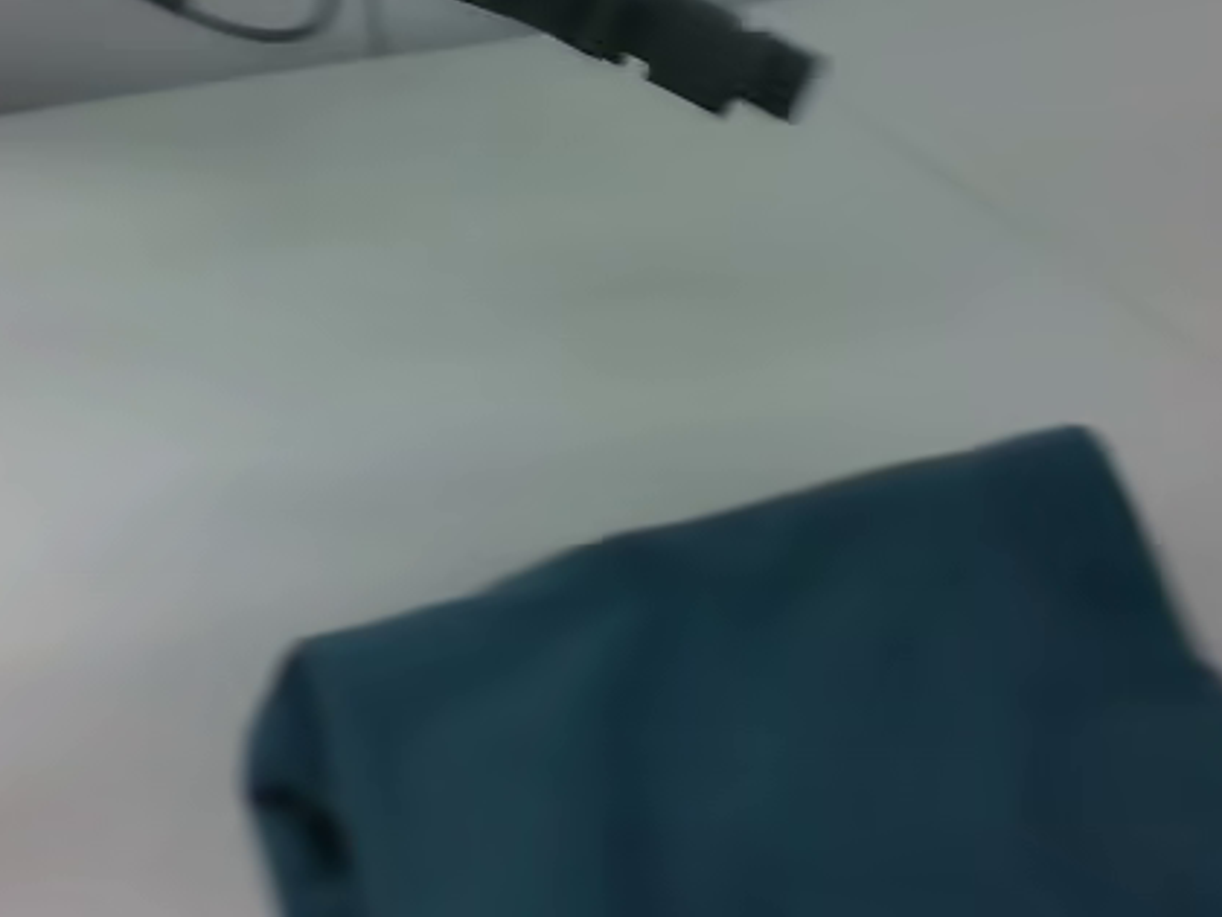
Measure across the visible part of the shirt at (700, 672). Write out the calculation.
True size ≈ 25.1 cm
Edges: (280, 672), (1217, 672)
Apparent size = 1217 - 280 = 937 px
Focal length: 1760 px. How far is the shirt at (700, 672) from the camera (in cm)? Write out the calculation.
Depth = focal length * true size / apparent size = 1760 * 25.1 / 937 = 47.1 cm
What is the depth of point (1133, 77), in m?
0.839
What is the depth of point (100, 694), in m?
0.490
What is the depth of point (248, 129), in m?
0.828
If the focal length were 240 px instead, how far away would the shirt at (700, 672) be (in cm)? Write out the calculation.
Depth = focal length * true size / apparent size = 240 * 25.1 / 937 = 6.4 cm
